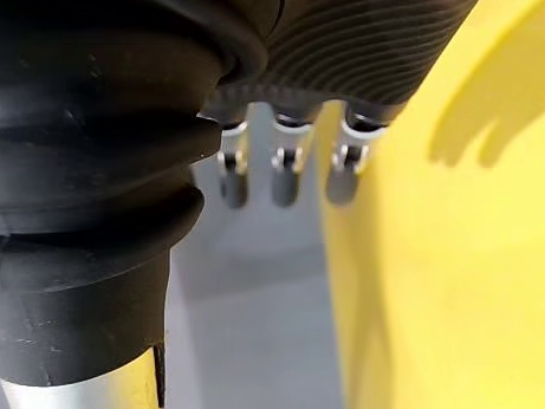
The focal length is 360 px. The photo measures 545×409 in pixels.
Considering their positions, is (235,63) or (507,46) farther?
(507,46)

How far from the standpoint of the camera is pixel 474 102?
19.7cm

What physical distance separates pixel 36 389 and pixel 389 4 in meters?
0.095

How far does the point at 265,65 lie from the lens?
0.075m

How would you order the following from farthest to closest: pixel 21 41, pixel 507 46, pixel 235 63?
pixel 507 46 → pixel 235 63 → pixel 21 41

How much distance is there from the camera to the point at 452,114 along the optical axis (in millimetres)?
214

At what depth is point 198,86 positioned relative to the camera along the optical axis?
0.062 m

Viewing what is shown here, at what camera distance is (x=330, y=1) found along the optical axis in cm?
7.3

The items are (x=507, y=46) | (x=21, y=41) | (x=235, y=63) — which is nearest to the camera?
(x=21, y=41)

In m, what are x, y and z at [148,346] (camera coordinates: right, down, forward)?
(-0.024, 0.027, 0.065)

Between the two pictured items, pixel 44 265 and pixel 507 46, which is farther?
pixel 507 46

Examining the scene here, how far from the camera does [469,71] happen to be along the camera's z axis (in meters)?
0.197

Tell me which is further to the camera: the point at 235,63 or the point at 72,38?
the point at 235,63

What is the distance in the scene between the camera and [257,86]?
0.101 meters

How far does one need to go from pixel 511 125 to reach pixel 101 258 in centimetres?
19.0

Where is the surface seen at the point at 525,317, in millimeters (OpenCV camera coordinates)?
(126, 57, 188)

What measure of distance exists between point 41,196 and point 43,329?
0.075ft

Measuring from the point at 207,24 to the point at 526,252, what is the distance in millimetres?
187

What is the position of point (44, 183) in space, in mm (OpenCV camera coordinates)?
(-29, -3, 44)

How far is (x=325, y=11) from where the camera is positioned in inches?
2.98

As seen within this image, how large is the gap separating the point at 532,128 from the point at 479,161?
34 millimetres

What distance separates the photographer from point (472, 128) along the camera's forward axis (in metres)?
0.201

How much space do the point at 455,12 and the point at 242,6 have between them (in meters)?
0.048
